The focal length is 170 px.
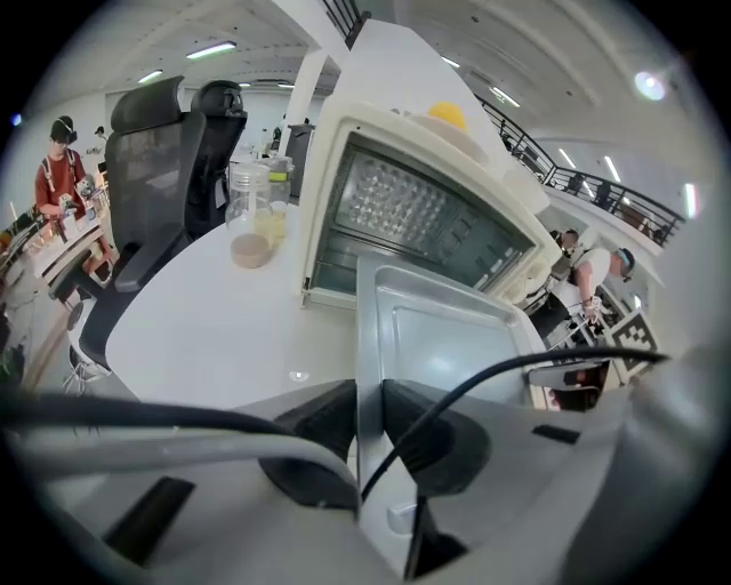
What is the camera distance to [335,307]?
28.2cm

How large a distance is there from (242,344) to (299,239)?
6.10 inches

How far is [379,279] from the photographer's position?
15.4 cm

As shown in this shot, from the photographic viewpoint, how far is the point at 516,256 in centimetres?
24.4

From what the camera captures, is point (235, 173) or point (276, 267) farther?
point (276, 267)

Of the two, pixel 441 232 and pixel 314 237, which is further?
pixel 441 232

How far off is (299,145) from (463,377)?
289.1 cm

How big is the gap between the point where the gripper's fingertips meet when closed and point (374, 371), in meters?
0.004

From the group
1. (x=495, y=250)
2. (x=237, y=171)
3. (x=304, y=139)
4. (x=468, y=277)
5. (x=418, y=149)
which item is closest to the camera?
(x=418, y=149)

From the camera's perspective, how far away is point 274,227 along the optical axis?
328mm

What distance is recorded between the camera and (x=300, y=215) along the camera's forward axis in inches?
6.63

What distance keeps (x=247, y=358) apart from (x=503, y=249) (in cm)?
44.9

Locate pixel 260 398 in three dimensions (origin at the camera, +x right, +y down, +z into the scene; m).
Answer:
(-0.120, 0.120, 0.160)

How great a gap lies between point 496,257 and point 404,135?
283 mm

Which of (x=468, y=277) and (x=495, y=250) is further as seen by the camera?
(x=468, y=277)

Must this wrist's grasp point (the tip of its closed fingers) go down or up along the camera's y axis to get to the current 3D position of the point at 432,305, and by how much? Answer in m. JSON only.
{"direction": "up", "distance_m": 0.040}

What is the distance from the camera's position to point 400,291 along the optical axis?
6.48 inches

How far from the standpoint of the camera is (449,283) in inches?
6.99

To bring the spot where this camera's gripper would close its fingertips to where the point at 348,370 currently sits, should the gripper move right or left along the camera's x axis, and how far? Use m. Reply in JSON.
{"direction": "left", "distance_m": 0.032}

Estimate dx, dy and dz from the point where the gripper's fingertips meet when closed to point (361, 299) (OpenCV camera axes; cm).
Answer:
(-1.2, -4.8, 2.6)

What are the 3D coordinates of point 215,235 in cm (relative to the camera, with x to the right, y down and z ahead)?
(-33.6, -12.7, 29.9)

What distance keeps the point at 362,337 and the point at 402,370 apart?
47 millimetres

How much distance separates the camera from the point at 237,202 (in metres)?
0.203

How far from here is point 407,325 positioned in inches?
6.01

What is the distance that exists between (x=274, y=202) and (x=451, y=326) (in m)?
0.357

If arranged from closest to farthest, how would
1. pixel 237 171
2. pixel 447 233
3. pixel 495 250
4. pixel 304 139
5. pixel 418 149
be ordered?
1. pixel 418 149
2. pixel 237 171
3. pixel 495 250
4. pixel 447 233
5. pixel 304 139

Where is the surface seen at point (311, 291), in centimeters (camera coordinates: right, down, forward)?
(-8.6, -0.2, 26.0)
